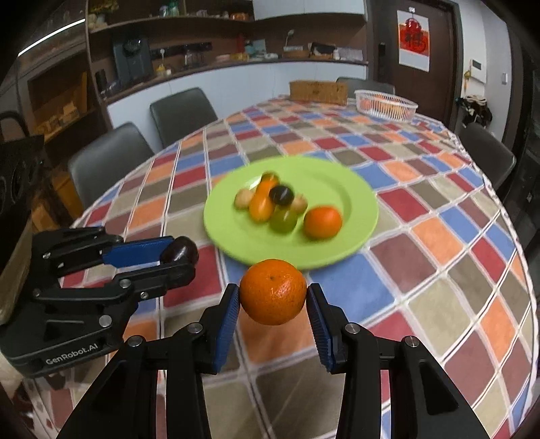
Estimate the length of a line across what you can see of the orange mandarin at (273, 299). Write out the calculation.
Actual span ≈ 3.8 cm
Edge pixels: (273, 259), (273, 326)
Apparent span = 326 - 259 = 67 px
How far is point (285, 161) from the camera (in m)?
0.328
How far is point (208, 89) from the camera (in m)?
1.073
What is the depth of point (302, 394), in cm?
12.2
